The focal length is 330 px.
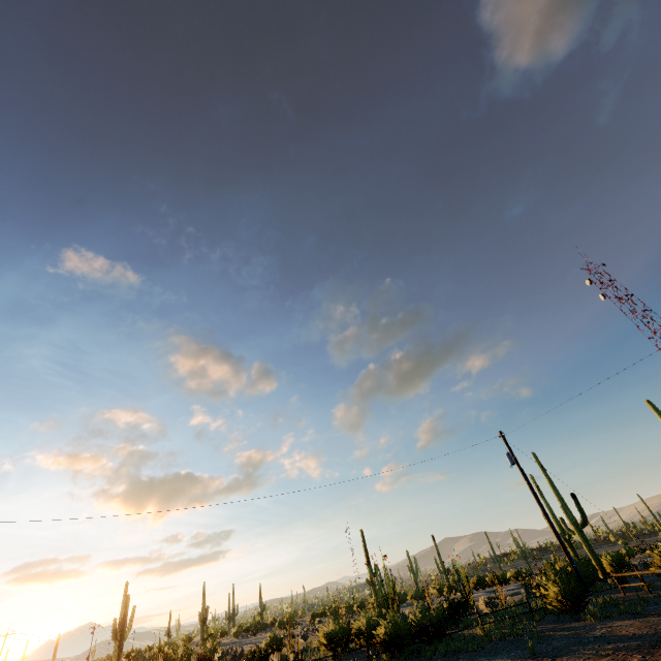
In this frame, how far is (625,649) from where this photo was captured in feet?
28.8

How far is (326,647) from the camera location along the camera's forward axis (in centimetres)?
1733

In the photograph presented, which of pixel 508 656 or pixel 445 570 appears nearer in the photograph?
pixel 508 656

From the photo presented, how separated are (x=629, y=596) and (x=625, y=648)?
11.0m

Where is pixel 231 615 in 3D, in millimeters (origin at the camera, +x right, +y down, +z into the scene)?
(-23110, 66669, 77438)

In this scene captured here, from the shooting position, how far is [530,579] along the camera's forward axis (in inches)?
1009

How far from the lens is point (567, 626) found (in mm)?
12930

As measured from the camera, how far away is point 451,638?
1455 cm

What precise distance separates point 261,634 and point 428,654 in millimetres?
61733

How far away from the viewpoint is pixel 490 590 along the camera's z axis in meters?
40.1

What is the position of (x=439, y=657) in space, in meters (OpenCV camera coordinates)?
(4.13, 12.39, 12.53)

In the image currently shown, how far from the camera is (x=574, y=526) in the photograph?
2483cm

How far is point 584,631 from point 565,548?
7.06 metres

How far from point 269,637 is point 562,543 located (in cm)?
2164

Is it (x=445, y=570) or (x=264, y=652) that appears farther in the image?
(x=445, y=570)

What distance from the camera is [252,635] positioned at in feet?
193

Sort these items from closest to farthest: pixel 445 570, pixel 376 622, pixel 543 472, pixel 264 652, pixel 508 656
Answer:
1. pixel 508 656
2. pixel 376 622
3. pixel 264 652
4. pixel 543 472
5. pixel 445 570

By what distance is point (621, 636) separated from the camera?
1011 centimetres

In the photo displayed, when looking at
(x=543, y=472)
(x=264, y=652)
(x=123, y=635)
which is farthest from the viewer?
(x=123, y=635)

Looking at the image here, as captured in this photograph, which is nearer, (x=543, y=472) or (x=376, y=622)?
(x=376, y=622)

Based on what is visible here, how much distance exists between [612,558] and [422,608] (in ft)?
66.9

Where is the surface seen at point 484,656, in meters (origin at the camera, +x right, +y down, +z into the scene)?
(5.23, 11.04, 11.20)

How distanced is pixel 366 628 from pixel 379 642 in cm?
613
